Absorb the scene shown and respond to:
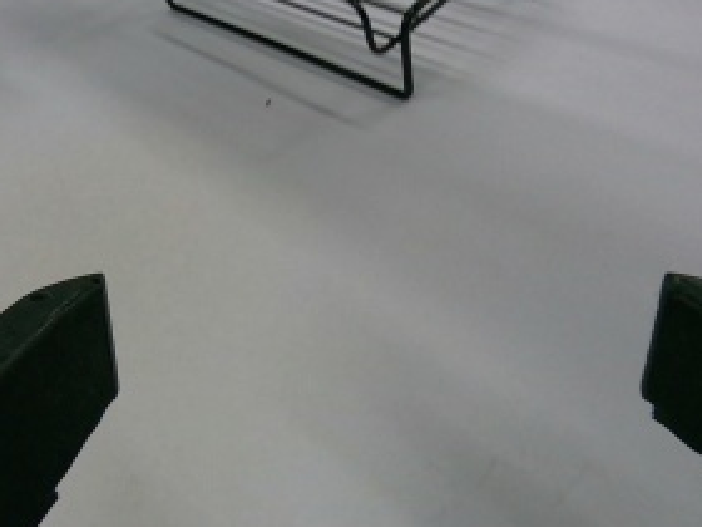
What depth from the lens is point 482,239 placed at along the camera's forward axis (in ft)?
0.67

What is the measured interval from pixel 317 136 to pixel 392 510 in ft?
0.54

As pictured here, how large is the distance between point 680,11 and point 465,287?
19.8cm

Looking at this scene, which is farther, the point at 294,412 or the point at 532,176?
the point at 532,176

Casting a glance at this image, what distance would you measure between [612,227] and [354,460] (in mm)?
123

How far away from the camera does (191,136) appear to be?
0.27 metres

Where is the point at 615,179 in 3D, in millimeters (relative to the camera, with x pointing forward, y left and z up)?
(212, -101, 32)

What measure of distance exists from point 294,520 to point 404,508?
1.22 inches

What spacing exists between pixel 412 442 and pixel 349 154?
130 mm

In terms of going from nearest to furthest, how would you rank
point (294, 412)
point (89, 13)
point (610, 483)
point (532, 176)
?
point (610, 483), point (294, 412), point (532, 176), point (89, 13)

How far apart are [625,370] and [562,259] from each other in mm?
43

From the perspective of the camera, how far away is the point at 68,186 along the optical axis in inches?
10.03

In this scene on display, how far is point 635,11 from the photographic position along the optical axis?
0.28 metres

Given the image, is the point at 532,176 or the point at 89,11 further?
the point at 89,11

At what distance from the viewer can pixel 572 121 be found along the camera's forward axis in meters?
0.23

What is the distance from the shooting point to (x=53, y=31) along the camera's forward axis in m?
0.36

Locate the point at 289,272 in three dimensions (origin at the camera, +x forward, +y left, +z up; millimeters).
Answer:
(206, 23, -3)

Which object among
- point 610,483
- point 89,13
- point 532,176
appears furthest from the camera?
point 89,13

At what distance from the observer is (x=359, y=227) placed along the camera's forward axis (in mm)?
215

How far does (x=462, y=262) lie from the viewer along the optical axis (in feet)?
0.65

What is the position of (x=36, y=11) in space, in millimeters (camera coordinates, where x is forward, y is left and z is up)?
(381, 229, 184)

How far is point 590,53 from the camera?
261 millimetres
